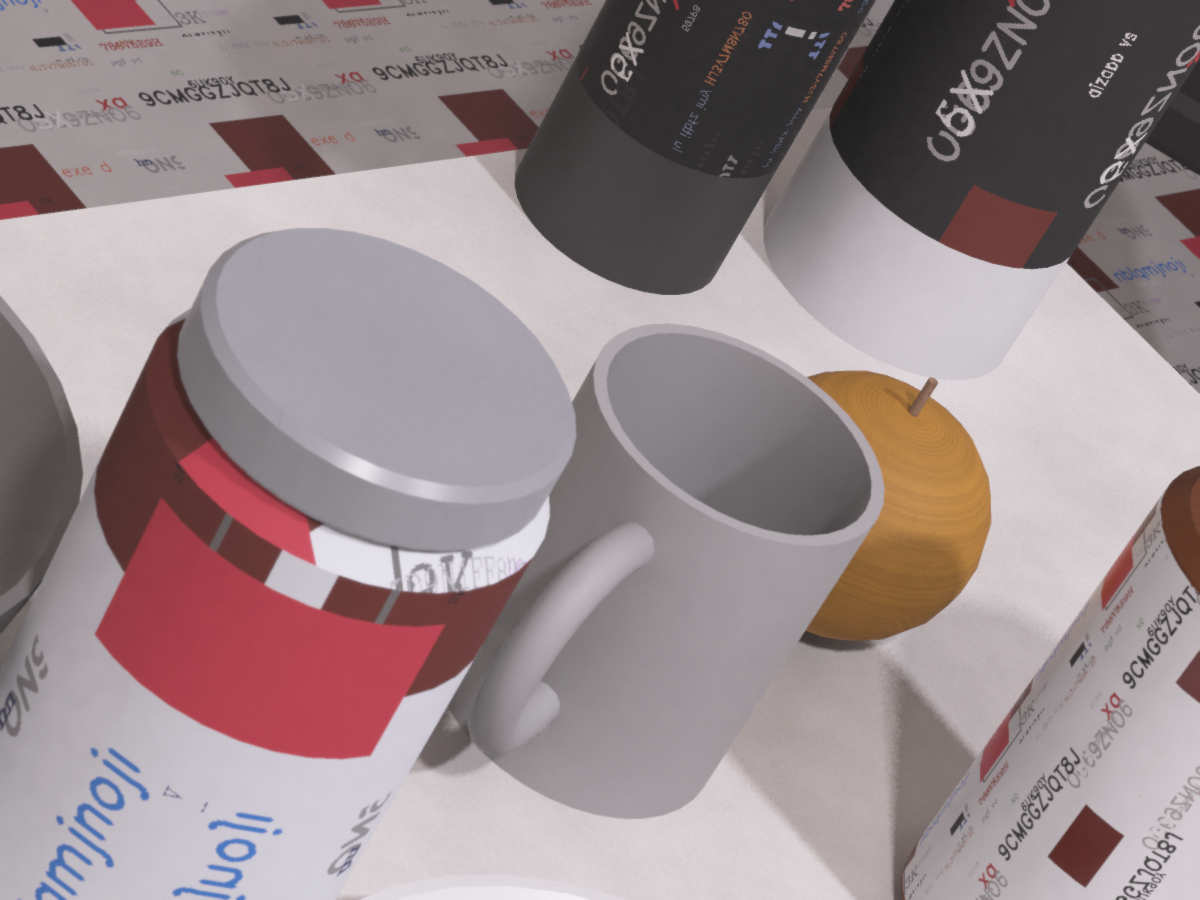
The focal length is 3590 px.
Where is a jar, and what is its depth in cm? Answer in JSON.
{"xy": [275, 576], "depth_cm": 59.7}
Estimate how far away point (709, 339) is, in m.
0.77
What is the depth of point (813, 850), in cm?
79.1
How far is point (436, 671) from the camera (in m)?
0.62
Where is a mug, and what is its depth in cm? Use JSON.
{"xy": [669, 571], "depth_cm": 72.8}
